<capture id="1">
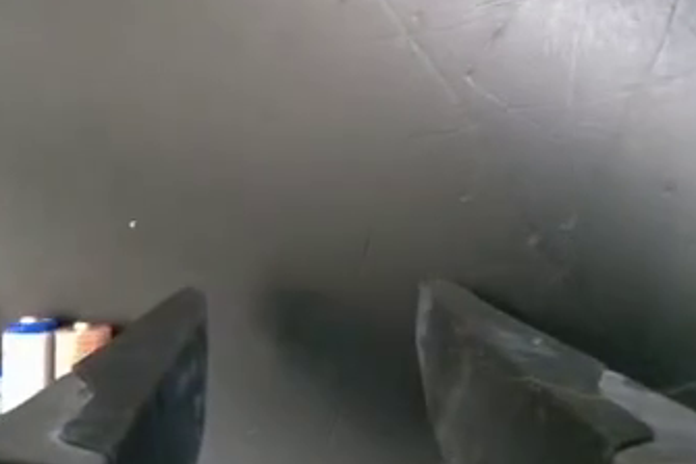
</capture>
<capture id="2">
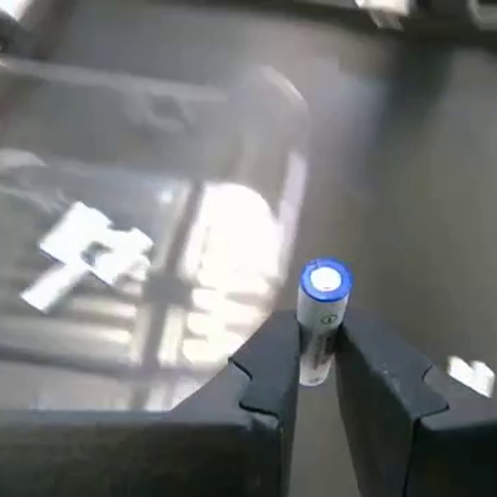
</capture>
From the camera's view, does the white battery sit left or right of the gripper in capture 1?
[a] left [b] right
a

